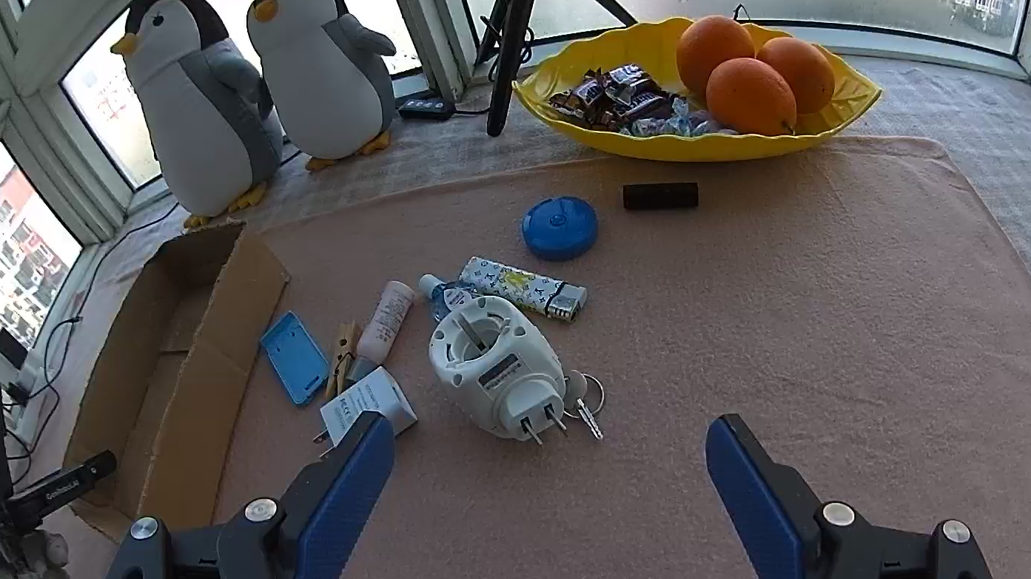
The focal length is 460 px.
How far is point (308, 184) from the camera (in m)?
0.433
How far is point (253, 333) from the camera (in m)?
0.292
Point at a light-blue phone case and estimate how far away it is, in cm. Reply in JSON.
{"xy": [295, 358], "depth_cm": 28.5}
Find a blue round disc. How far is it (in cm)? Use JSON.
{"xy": [559, 228], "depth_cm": 29.3}
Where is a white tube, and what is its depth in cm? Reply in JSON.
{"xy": [388, 317], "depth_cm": 27.3}
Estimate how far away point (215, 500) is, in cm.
22.8
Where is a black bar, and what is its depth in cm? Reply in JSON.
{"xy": [659, 195], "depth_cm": 29.7}
